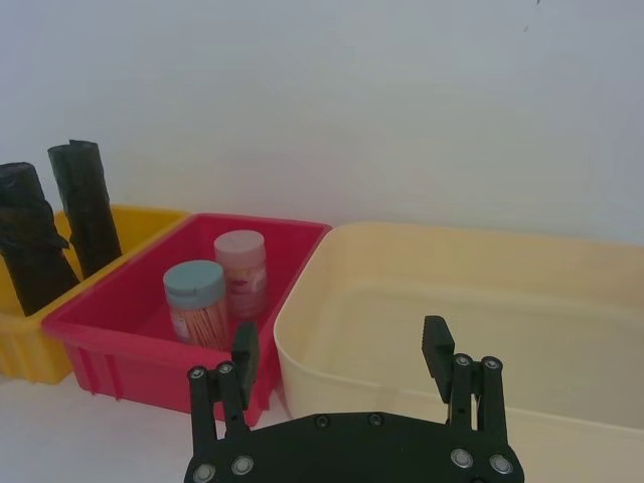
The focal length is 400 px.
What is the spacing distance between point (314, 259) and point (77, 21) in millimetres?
440

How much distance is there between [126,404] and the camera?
1.040 feet

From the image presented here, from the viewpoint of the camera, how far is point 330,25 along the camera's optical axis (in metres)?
0.433

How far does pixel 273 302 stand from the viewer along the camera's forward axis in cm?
43.6

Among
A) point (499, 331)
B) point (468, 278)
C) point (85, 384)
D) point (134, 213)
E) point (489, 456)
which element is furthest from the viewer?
point (134, 213)

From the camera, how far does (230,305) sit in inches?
15.90

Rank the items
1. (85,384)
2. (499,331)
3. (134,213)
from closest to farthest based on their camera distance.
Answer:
(85,384) → (499,331) → (134,213)

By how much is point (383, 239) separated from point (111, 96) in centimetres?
41.1

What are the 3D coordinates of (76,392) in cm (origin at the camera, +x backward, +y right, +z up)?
(-32.7, -20.4, -12.7)

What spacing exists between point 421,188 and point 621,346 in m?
0.258

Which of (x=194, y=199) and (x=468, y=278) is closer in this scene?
(x=468, y=278)

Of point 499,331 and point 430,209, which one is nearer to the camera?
point 499,331

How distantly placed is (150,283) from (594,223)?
0.500 meters

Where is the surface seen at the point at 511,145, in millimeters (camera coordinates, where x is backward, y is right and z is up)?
(-442, 212, 107)

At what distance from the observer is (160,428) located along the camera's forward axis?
29.7 centimetres

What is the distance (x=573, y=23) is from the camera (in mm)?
383

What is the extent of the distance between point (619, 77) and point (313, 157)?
0.331 m

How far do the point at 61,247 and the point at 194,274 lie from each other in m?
0.154

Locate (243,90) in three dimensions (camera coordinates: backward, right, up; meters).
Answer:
(-0.485, -0.097, 0.185)

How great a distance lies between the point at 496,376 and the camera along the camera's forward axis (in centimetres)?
13.8

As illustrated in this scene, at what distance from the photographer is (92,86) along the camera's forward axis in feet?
1.739

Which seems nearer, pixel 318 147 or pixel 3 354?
pixel 3 354

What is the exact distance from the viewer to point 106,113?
0.542m
